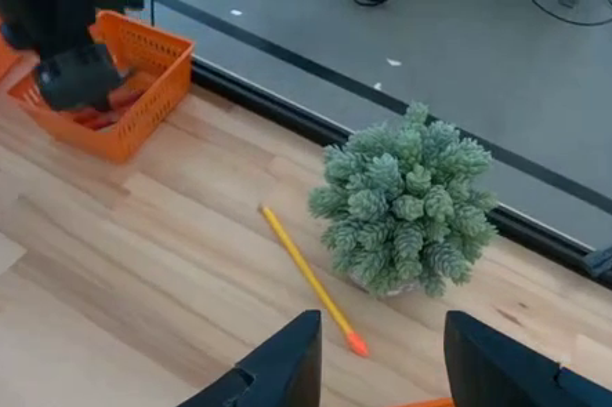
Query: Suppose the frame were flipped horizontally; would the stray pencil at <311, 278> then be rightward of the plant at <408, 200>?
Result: yes
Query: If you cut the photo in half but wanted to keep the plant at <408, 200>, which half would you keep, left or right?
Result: right
